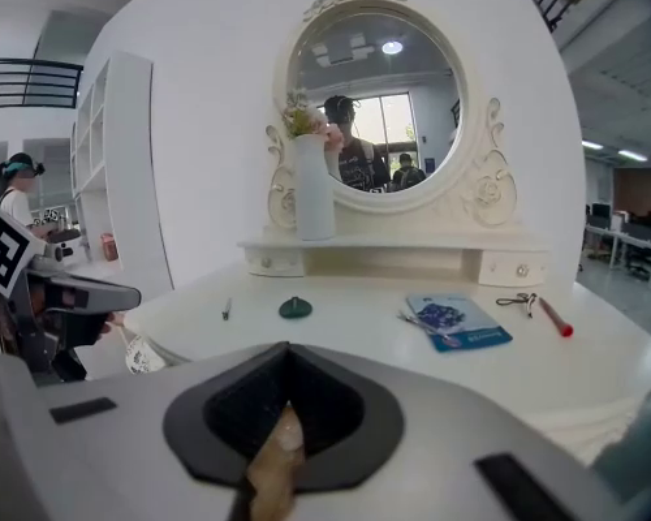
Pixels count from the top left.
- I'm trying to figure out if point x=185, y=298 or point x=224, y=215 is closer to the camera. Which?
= point x=185, y=298
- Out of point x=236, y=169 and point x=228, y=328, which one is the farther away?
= point x=236, y=169
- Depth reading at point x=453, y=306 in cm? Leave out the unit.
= 29.5
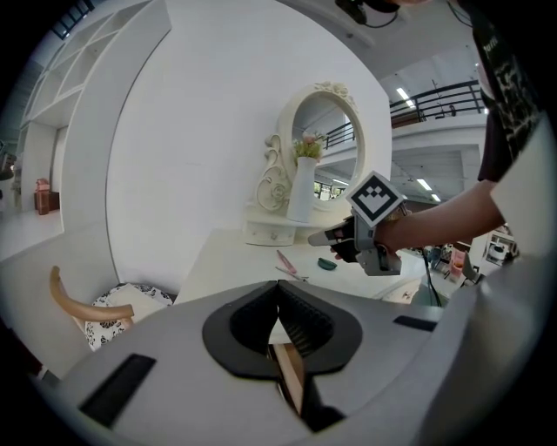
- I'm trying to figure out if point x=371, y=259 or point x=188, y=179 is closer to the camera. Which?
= point x=371, y=259
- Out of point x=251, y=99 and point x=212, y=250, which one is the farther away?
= point x=251, y=99
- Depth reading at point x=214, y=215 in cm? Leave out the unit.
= 50.2
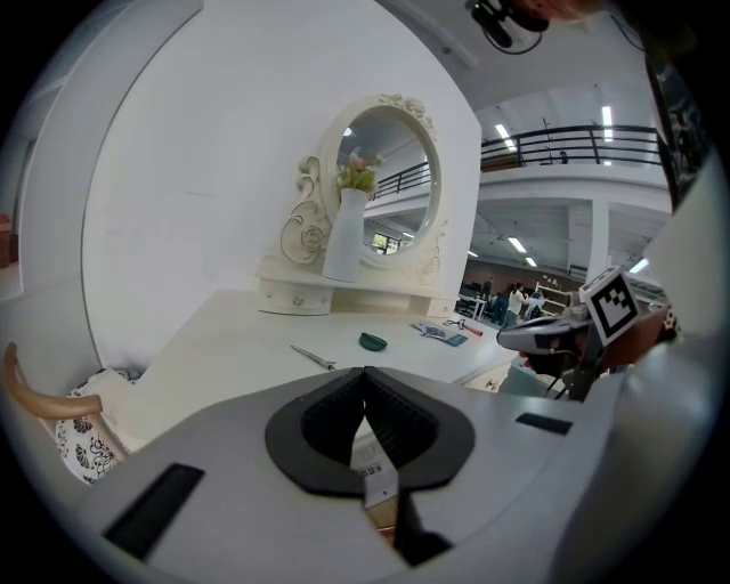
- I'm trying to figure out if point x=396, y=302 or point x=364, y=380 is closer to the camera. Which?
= point x=364, y=380
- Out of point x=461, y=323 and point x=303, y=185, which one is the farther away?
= point x=461, y=323
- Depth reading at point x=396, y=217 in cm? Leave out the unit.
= 61.5
